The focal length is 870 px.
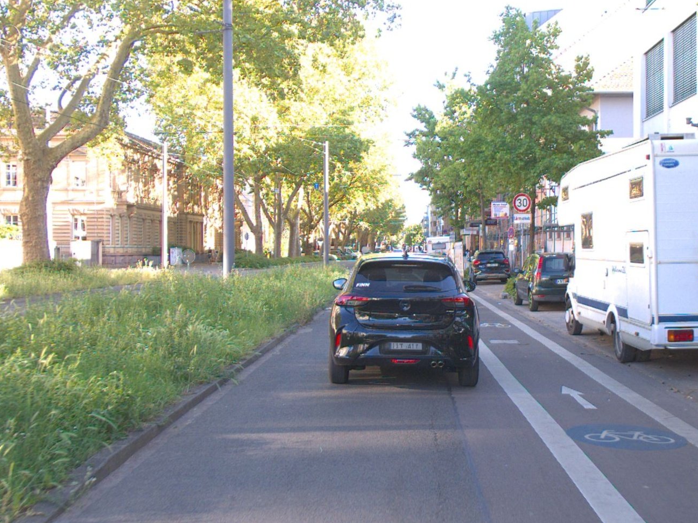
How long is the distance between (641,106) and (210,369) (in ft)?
80.6

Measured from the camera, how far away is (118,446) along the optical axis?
6.53 m

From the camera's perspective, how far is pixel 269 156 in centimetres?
7578

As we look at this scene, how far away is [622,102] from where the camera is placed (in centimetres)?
3681

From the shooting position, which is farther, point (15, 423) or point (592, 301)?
point (592, 301)

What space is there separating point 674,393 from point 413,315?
3.37m

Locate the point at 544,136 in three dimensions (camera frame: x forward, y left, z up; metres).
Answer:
(27.07, -6.19, 3.79)

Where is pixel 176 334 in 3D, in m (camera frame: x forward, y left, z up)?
(9.59, 1.86, -0.75)

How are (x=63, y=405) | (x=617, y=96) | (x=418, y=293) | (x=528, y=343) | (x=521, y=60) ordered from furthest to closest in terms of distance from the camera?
(x=617, y=96) > (x=521, y=60) > (x=528, y=343) > (x=418, y=293) > (x=63, y=405)

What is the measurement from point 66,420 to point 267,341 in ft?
22.8

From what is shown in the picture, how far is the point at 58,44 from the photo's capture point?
109 feet

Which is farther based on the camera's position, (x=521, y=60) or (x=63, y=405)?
(x=521, y=60)

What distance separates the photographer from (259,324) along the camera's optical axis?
14449 mm

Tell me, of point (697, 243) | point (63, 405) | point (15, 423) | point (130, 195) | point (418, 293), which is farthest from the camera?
point (130, 195)

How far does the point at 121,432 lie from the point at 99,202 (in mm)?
67735

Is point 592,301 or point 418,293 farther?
point 592,301

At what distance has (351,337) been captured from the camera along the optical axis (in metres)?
9.01

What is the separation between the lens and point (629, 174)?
36.5 feet

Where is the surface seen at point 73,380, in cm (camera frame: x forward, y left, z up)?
(749, 229, -95)

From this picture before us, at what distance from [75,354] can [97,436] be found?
2629mm

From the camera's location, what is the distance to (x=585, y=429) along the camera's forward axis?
779 centimetres

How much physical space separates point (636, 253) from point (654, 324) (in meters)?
1.18

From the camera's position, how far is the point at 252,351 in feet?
38.5
